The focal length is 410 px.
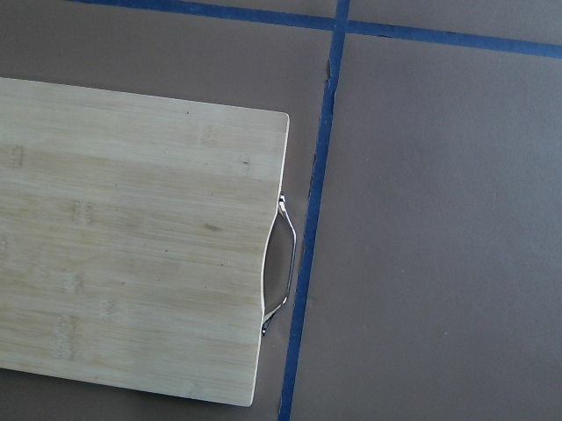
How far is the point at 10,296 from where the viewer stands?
1.121 feet

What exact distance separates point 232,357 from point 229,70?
240 mm

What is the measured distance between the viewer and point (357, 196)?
0.339 metres

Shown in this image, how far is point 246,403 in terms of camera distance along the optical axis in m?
0.339

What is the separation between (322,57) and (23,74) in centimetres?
25.7

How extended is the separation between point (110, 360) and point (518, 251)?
352 mm

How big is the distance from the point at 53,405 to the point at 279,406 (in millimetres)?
197

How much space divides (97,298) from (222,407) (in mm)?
140

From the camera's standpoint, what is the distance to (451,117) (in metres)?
0.334

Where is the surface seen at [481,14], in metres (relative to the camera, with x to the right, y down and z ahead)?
(0.163, -0.159, 0.331)

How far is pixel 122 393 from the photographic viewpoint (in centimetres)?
34.9

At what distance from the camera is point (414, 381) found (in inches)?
13.39

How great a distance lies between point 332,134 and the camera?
1.111 feet

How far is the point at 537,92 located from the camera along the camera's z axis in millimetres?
330

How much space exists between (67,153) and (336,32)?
245 millimetres

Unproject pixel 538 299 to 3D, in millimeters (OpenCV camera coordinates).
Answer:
(212, 75, 334)

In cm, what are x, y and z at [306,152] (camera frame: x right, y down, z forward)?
(2.1, -4.8, 33.9)

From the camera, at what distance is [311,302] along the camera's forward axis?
34.2cm
